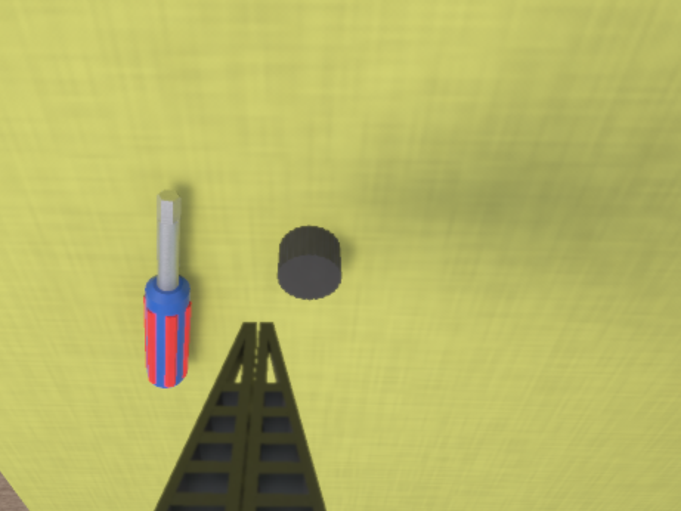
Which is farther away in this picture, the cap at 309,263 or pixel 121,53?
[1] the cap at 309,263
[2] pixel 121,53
1
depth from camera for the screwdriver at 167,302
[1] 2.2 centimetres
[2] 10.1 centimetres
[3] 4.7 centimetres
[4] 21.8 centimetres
4
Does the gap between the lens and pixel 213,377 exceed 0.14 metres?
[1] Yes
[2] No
1
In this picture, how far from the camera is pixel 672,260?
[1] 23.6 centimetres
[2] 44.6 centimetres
1
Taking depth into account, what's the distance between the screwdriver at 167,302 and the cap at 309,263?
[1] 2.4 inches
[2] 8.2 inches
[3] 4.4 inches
1
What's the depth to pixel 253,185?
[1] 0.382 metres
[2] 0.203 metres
2
